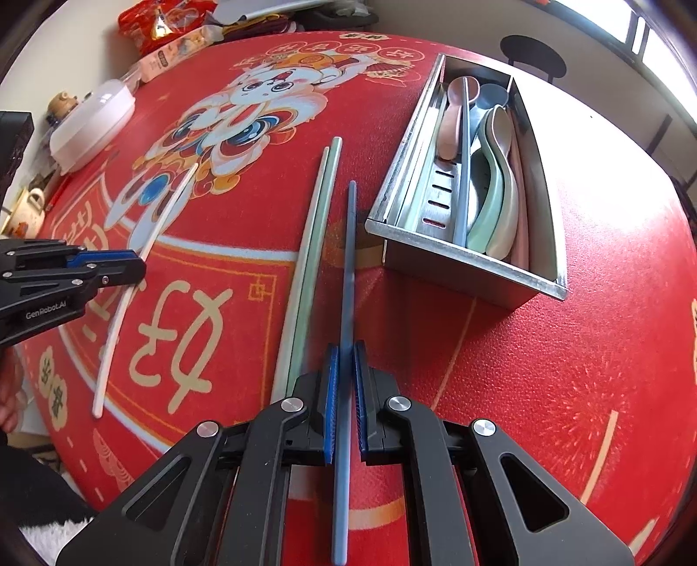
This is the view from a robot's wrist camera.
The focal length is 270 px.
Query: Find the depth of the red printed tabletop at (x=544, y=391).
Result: 4.3 in.
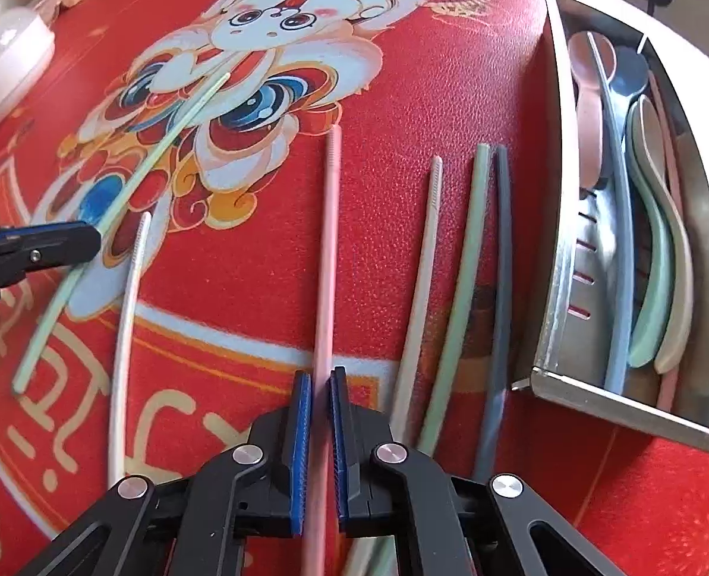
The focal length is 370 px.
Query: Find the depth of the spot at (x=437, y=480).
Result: 2.7 in.
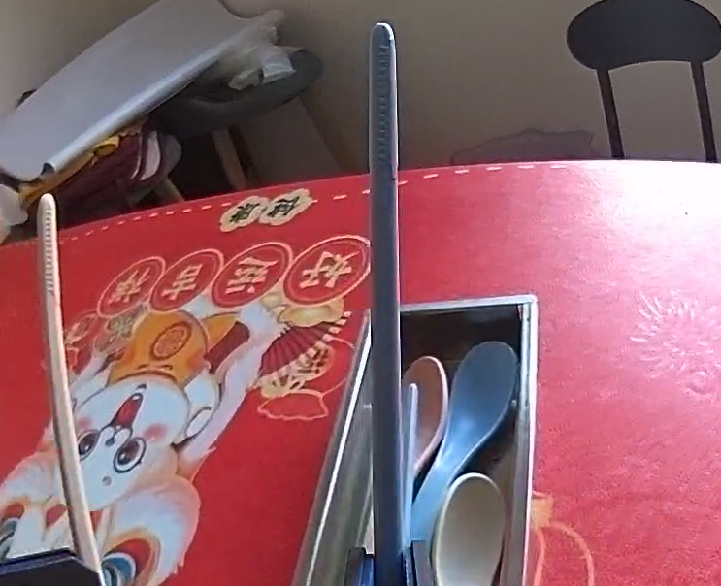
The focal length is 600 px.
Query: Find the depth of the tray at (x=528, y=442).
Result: 9.7 in.
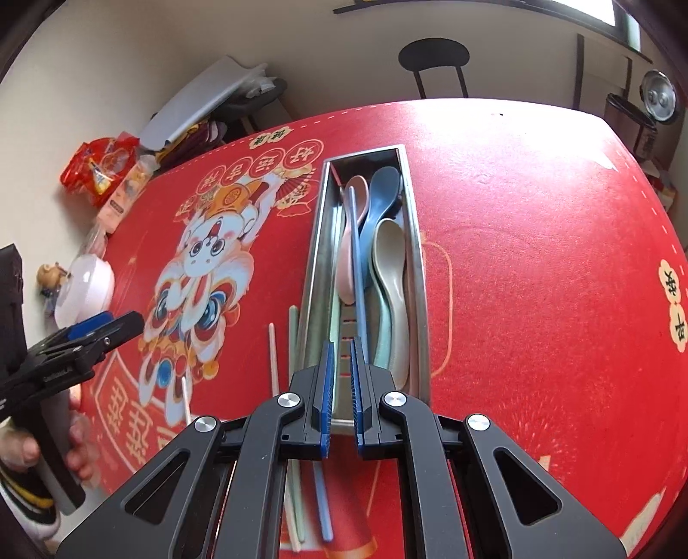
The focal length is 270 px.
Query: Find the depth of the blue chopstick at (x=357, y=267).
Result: 9.2 in.
